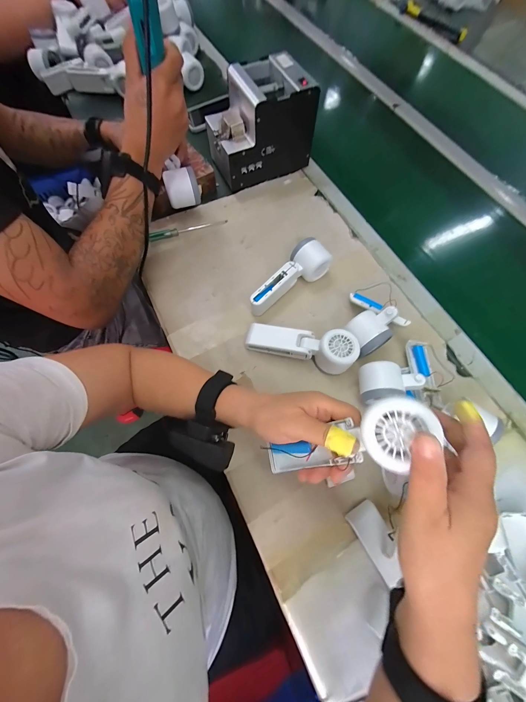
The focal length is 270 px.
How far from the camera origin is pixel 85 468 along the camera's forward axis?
24.3 cm

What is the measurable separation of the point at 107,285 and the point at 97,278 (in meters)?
0.02

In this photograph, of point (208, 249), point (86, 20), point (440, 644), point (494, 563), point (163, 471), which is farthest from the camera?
point (86, 20)

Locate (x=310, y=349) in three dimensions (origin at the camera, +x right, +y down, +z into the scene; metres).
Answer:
(0.071, -0.002, 0.402)

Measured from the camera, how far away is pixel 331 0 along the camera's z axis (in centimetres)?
88.7

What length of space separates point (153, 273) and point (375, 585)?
553 mm

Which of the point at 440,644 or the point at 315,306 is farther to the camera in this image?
the point at 315,306

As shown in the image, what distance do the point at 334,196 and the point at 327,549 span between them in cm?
60.4

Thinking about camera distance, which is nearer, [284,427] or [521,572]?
[284,427]

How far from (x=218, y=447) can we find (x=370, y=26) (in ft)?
4.86

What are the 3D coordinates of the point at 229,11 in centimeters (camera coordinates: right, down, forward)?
(-13.6, -137.4, 108.8)

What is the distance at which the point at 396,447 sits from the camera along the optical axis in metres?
0.21

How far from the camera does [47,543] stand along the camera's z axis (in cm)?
18.0

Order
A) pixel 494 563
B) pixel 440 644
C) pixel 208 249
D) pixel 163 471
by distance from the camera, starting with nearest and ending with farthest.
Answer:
pixel 440 644, pixel 494 563, pixel 163 471, pixel 208 249

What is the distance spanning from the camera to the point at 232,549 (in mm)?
441

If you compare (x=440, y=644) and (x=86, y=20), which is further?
(x=86, y=20)

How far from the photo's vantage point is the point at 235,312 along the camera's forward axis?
1.507 feet

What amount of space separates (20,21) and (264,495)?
3.675 feet

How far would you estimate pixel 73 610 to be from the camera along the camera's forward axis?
17.6 centimetres

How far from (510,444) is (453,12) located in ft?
4.21

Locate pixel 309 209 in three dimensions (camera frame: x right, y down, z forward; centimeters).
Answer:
(9.3, -27.8, 52.9)

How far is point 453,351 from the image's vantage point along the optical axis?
1.420 feet

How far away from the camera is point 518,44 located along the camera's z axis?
32.77 inches
